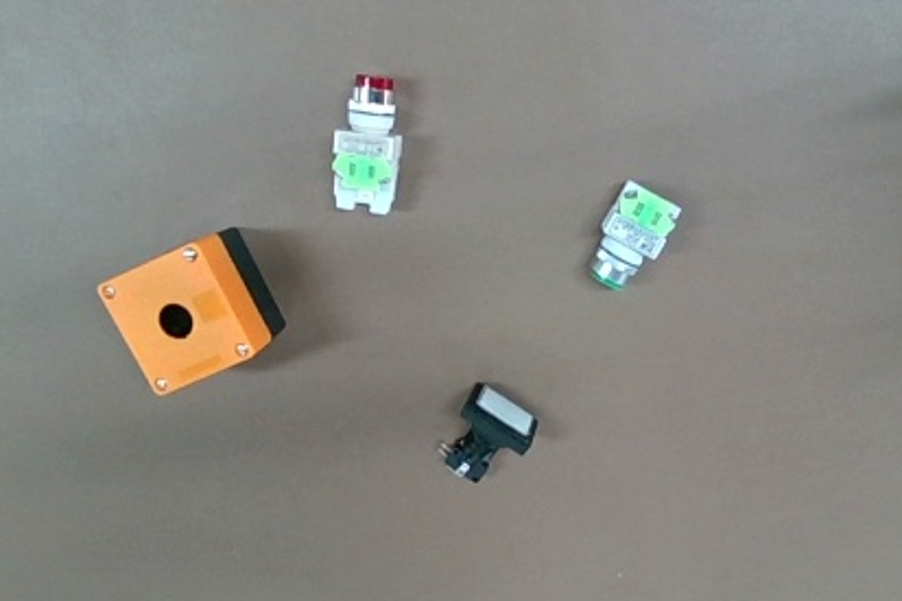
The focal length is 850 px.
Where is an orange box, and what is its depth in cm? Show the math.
Location: (193, 311)
Opposite edges: (129, 344), (260, 278)
Size in the image = sqrt((260 - 129)^2 + (344 - 278)^2) = 147 px
Actual size ≈ 8.8 cm
Distance from the camera = focal length * actual size / size in the image = 850 * 8.8 / 147 = 50.9 cm
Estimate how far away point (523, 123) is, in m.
0.531
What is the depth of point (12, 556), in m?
0.627
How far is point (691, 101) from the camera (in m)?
0.522
